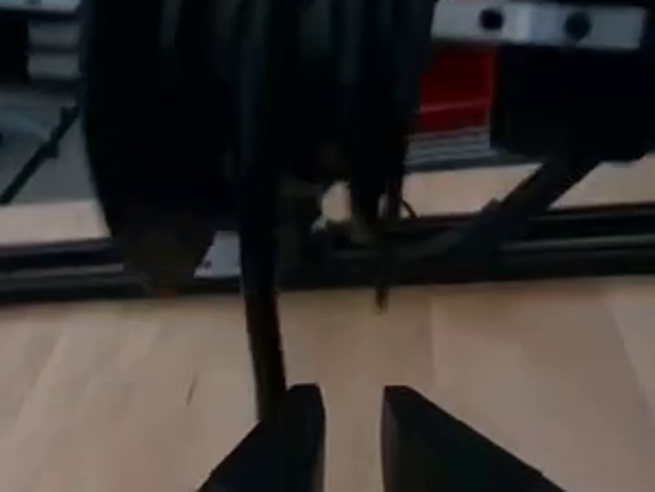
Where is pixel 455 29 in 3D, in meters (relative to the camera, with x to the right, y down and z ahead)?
(0.031, -0.053, 0.181)

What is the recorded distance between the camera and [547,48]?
0.187m

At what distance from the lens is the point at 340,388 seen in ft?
1.610

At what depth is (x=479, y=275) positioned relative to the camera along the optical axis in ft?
1.864

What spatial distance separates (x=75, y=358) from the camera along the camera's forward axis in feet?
1.810

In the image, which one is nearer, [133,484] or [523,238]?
[133,484]

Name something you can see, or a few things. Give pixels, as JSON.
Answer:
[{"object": "cord", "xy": [264, 323]}]

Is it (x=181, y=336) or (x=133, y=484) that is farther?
(x=181, y=336)

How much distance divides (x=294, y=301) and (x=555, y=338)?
20.4 cm

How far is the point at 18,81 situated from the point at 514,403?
0.364 meters

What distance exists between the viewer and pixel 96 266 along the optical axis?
2.095ft

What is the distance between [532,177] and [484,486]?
492 millimetres

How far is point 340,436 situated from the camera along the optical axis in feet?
1.490

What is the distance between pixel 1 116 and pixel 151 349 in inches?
110.34

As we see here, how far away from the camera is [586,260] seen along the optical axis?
55.7cm

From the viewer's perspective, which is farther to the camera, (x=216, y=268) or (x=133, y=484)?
(x=216, y=268)

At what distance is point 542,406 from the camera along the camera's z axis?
457 millimetres

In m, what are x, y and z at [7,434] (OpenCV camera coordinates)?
(-0.232, 0.136, 0.487)
